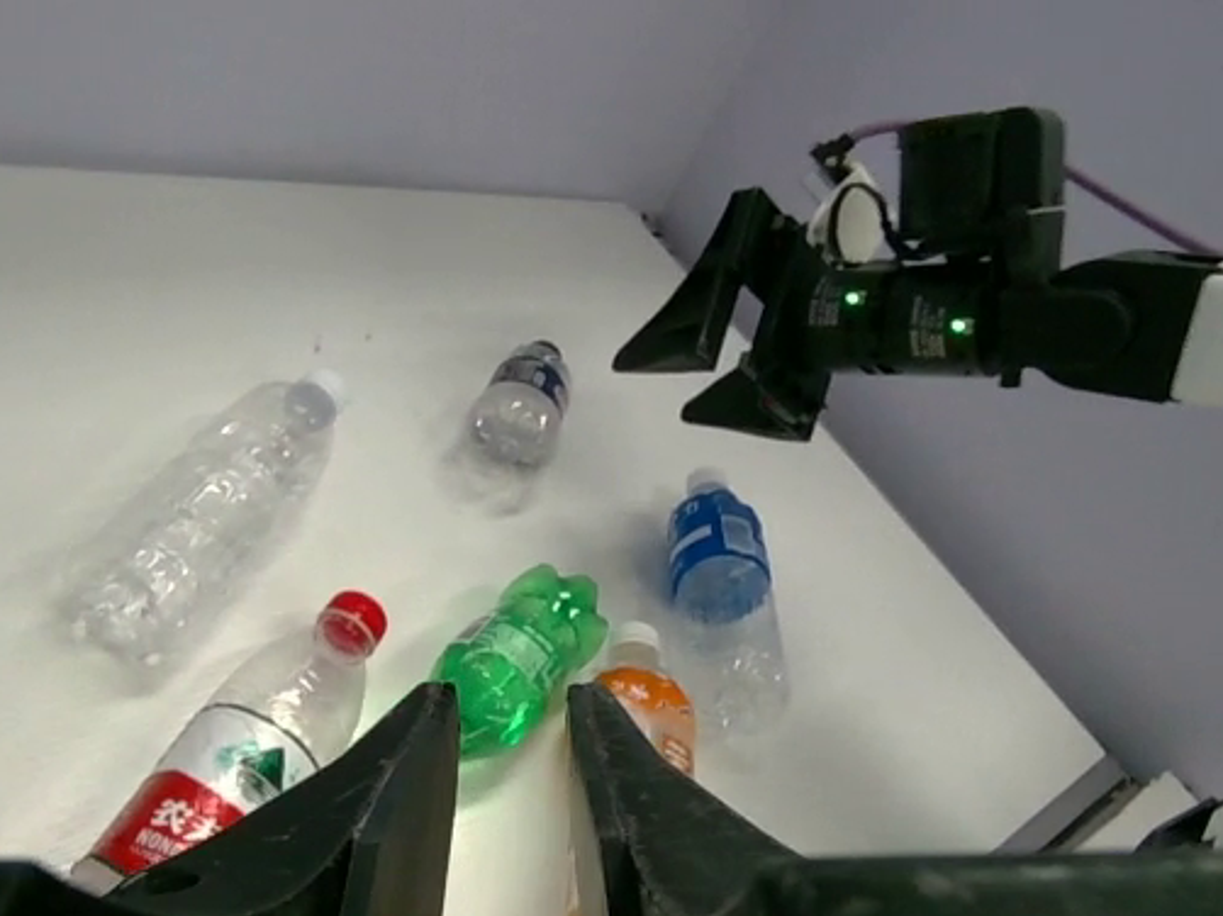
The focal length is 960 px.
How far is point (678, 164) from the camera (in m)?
1.00
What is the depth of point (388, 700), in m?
0.50
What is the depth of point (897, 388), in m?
0.87
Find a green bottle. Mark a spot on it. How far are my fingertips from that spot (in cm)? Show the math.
Where the fingertips would meet: at (507, 700), depth ≈ 14.9 cm
Green bottle: at (507, 661), depth ≈ 47.0 cm
Forward = object depth - fingertip depth = 47.0 - 14.9 = 32.1 cm
Right of the fingertips ≈ -1.3 cm
Down from the fingertips ≈ 1.6 cm
Distance = √(forward² + right² + down²) = √(32.1² + (-1.3)² + 1.6²) = 32.2 cm
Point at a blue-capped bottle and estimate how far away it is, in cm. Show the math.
Position in the image: (729, 654)
Opposite edges: (676, 609), (772, 593)
Size in the image = √((772 - 676)² + (609 - 593)²) = 97 px
True size ≈ 6.2 cm
Depth = focal length · true size / size in the image = 960 · 6.2 / 97 = 61.4 cm
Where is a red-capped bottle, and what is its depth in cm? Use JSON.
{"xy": [281, 717], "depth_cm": 39.6}
